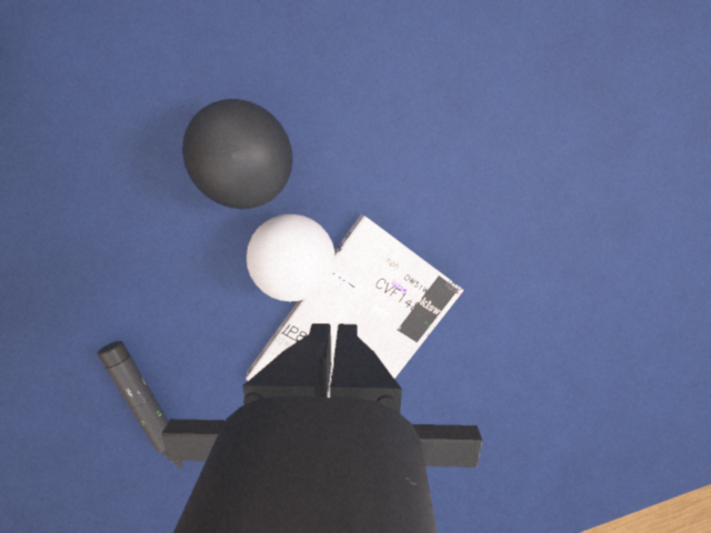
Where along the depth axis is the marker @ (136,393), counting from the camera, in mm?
approx. 297 mm
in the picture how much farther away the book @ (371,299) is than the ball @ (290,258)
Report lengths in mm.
approx. 80 mm
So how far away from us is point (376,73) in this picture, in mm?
approx. 285 mm
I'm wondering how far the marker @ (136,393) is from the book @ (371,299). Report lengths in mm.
approx. 212 mm
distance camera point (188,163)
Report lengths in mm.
approx. 224 mm
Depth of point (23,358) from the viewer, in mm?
approx. 287 mm
